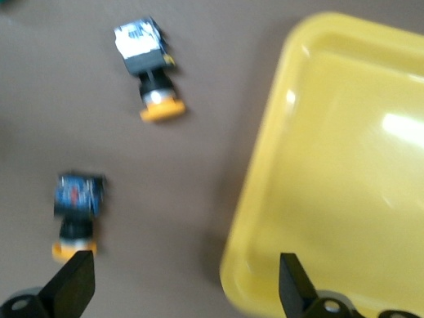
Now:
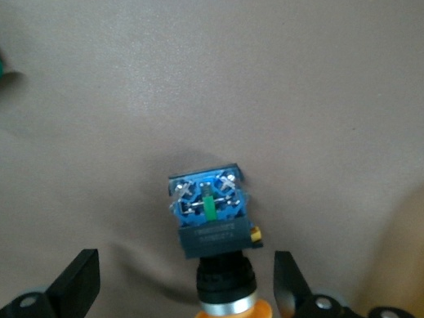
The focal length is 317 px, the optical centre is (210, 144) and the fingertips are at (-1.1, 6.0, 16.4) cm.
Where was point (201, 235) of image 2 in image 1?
[137, 61]
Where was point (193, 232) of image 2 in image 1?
[132, 60]
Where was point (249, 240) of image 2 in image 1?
[164, 61]
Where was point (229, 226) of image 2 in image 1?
[149, 52]
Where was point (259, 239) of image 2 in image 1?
[171, 61]
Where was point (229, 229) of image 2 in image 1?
[149, 54]
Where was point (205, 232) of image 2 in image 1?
[139, 59]
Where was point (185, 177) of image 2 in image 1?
[122, 26]
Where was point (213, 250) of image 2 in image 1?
[146, 69]
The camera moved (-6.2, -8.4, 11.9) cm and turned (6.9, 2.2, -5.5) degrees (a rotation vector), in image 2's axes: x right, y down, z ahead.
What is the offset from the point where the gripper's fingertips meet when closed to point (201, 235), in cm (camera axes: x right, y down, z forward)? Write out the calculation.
Same point in image 1: (137, 61)
Lens distortion: small
Corrected for the turn = (137, 61) rotated by (-6.9, -2.2, 5.5) degrees = (132, 93)
Shift in y = 93 − 235 = -142 px
Pixels from centre = 93 − 144 = -51 px
Depth = (focal length × move down − pixels from centre × move ahead) ÷ shift = (317 × (-8.4) − (-51) × 11.9) ÷ (-142) = (-2662.8 − (-606.9)) ÷ (-142) = -2055.9 ÷ (-142) = 14.5 cm
Right of the camera = (x − centre x) × depth ÷ focal length = (201 − 210) × 14.5 ÷ 317 = -0.4 cm
Down from the camera = (y − centre y) × depth ÷ focal length = (235 − 144) × 14.5 ÷ 317 = 4.2 cm
Offset = (right, down, depth) − fingertips = (-0.4, 4.2, 14.5) − (-1.1, 6.0, 16.4) = (0.7, -1.8, -1.9) cm
Between the fingers? no
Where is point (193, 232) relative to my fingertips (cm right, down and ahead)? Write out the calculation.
Same point in image 1: (132, 60)
Lens distortion: small
Corrected for the turn = (132, 60) rotated by (-6.9, -2.2, 5.5) degrees = (128, 92)
Shift in y = 92 − 232 = -140 px
Pixels from centre = 92 − 144 = -52 px
Depth = (focal length × move down − pixels from centre × move ahead) ÷ shift = (317 × (-8.4) − (-52) × 11.9) ÷ (-140) = (-2662.8 − (-618.8)) ÷ (-140) = -2044 ÷ (-140) = 14.6 cm
Right of the camera = (x − centre x) × depth ÷ focal length = (193 − 210) × 14.6 ÷ 317 = -0.8 cm
Down from the camera = (y − centre y) × depth ÷ focal length = (232 − 144) × 14.6 ÷ 317 = 4.1 cm
Offset = (right, down, depth) − fingertips = (-0.8, 4.1, 14.6) − (-1.1, 6.0, 16.4) = (0.3, -1.9, -1.8) cm
Between the fingers? no
